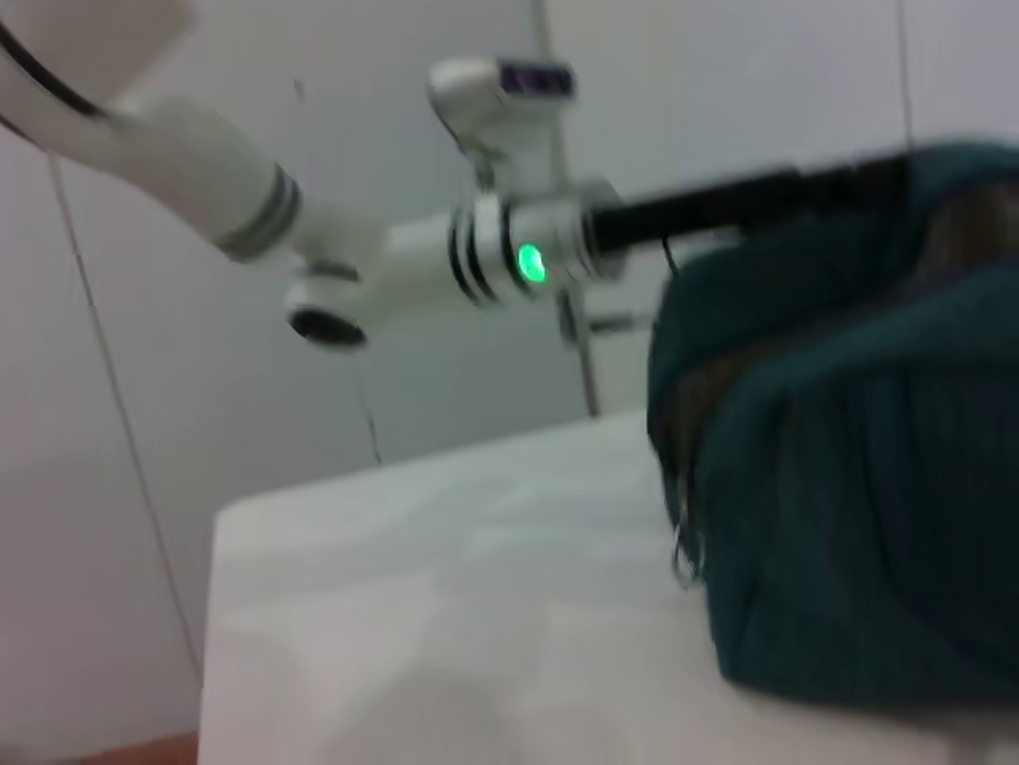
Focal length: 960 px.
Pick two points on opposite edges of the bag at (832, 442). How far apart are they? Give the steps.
True size ≈ 21.2 cm
Edges: (832, 212), (832, 703)
Apparent size = 703 - 212 = 491 px
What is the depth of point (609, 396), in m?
1.49
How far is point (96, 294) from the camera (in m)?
1.47
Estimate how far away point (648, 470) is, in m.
0.76
